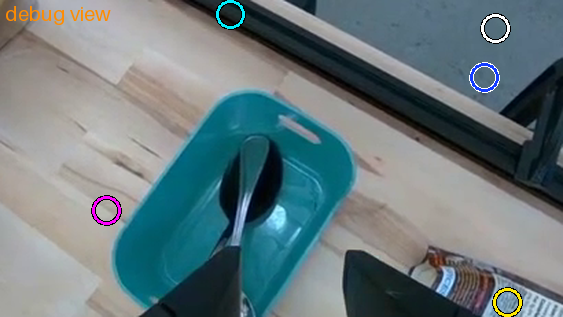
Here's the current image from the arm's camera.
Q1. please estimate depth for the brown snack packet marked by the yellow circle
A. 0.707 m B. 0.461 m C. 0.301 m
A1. C. 0.301 m

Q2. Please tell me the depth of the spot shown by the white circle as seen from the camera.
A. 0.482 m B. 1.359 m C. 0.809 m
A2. B. 1.359 m

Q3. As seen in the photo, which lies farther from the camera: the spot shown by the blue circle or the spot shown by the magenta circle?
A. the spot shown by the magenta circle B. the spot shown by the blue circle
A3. B. the spot shown by the blue circle

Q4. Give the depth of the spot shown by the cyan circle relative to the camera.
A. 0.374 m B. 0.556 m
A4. A. 0.374 m

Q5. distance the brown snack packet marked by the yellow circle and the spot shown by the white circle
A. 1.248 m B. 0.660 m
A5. A. 1.248 m

